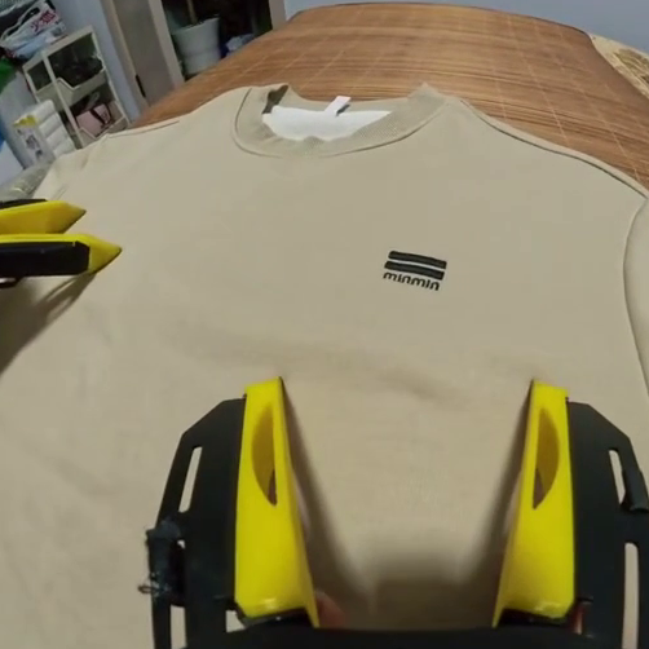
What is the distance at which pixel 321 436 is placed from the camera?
0.165 metres

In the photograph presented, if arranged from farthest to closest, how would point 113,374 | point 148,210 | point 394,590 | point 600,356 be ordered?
1. point 148,210
2. point 113,374
3. point 600,356
4. point 394,590

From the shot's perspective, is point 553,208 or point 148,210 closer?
point 553,208

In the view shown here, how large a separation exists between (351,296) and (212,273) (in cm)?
10.0

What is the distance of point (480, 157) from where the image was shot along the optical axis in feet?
0.915

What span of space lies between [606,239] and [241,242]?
25.6 centimetres

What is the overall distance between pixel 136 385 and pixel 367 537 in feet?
0.522

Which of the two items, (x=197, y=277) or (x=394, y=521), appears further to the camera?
(x=197, y=277)

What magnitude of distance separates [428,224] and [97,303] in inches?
9.77

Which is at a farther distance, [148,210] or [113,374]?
[148,210]

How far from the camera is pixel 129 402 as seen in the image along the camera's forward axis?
0.201 metres

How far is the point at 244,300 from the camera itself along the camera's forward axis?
0.741 feet

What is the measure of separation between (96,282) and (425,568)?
1.009ft

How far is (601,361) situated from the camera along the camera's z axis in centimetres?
15.1

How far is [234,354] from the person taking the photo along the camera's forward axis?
203 millimetres

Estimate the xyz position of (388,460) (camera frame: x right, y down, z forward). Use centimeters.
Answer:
(2.7, 6.0, 15.0)

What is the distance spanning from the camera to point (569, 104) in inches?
14.60

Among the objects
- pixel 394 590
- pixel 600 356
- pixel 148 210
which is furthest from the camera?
pixel 148 210

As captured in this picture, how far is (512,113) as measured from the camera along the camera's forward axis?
350 millimetres

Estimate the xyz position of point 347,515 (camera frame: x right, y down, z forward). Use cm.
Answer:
(0.7, 8.0, 14.0)

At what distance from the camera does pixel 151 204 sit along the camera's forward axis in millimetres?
325

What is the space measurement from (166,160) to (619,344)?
439 millimetres

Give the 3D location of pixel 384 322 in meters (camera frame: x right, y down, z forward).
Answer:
(0.032, -0.001, 0.195)
